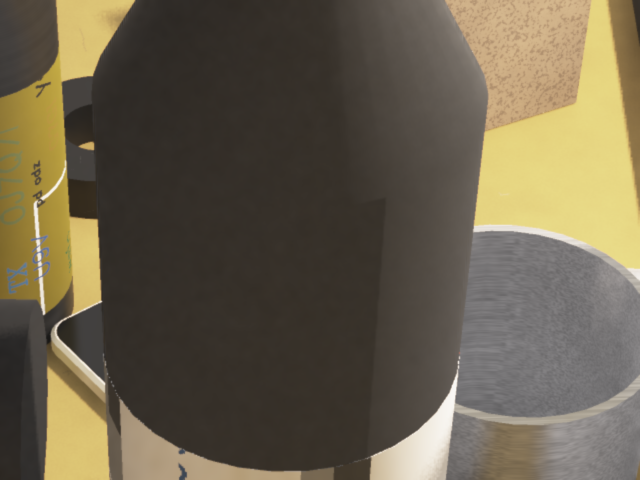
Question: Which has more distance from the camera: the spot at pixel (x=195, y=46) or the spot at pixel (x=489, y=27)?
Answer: the spot at pixel (x=489, y=27)

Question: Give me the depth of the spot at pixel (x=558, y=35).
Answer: 79.6 centimeters

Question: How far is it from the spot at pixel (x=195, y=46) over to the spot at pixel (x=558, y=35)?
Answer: 42.6 centimeters

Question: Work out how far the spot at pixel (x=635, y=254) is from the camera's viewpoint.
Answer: 75.0 centimeters

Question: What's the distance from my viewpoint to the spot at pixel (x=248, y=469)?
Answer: 44.2 centimeters

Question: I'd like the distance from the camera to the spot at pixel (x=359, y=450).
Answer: 44.3 centimeters

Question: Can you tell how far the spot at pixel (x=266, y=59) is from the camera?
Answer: 38.7 centimeters

